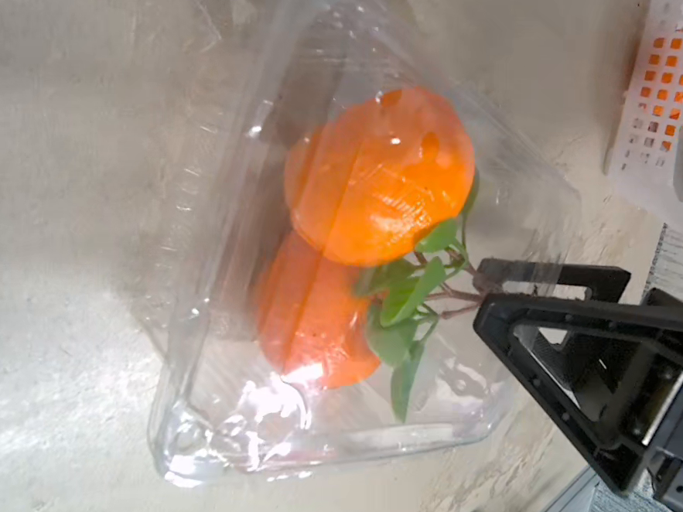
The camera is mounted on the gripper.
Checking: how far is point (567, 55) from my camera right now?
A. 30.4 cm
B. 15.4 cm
A
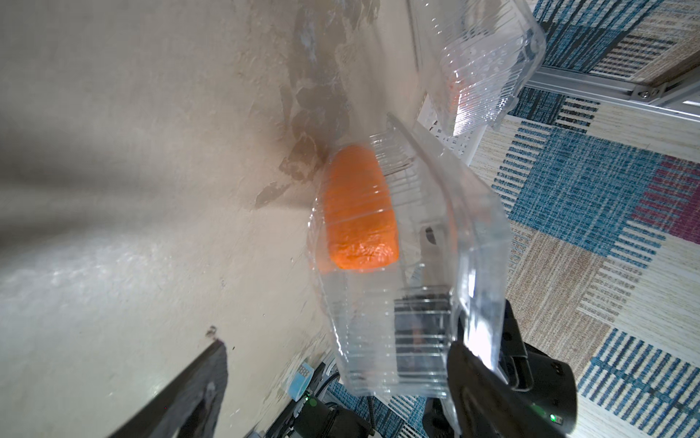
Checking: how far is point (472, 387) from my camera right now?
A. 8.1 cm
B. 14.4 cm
A
